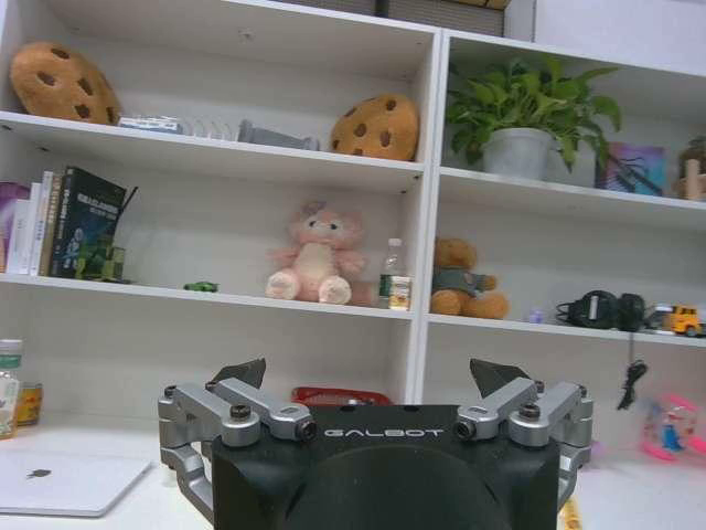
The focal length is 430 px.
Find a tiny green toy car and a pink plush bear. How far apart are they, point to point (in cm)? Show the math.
Tiny green toy car: at (200, 286), depth ≈ 99.7 cm
Pink plush bear: at (320, 265), depth ≈ 107.7 cm
Difference in the image plane ≈ 27.7 cm
Depth difference = 107.7 − 99.7 = 8.0 cm
Straight-line distance = √(difference in the image plane² + depth difference²) = √(27.7² + 8.0²) = 28.8 cm
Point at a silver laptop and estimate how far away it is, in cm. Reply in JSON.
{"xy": [40, 483], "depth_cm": 70.3}
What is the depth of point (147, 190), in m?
1.180
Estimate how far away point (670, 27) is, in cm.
139.3
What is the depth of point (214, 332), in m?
1.173
